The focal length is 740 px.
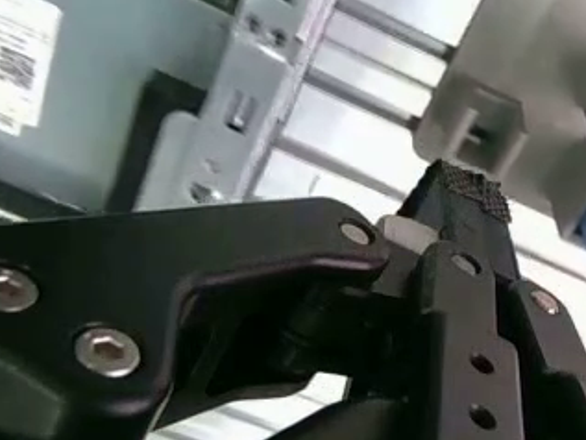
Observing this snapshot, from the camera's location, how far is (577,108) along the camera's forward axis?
0.344 meters

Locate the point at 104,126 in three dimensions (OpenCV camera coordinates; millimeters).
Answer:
(-53, -26, 220)

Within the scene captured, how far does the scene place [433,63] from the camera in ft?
1.159

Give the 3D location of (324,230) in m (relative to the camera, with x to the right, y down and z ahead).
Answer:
(0.005, 0.002, 0.110)

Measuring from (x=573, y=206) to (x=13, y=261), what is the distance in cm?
30.1

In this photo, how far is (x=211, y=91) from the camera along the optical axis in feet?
0.642

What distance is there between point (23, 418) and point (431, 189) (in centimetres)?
10.4

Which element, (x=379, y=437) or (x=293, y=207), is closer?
(x=379, y=437)

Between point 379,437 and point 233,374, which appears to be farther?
point 233,374

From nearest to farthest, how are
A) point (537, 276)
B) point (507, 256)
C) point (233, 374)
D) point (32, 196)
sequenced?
point (233, 374), point (507, 256), point (32, 196), point (537, 276)

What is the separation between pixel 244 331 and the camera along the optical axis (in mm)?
106

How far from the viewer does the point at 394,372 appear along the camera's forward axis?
101 millimetres

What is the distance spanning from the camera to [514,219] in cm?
38.5

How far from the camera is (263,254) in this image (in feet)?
0.323

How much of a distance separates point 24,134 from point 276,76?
8.2 centimetres

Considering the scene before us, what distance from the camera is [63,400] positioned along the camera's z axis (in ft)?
0.223

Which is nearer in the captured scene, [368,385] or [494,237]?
[368,385]

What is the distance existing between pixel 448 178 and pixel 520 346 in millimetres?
54

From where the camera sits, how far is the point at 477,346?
93 millimetres

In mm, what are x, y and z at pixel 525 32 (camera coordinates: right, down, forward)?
(108, -87, 332)

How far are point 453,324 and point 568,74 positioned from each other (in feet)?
0.908

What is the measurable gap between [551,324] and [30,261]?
0.078m

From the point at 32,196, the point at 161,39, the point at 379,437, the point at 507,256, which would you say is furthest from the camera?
the point at 32,196
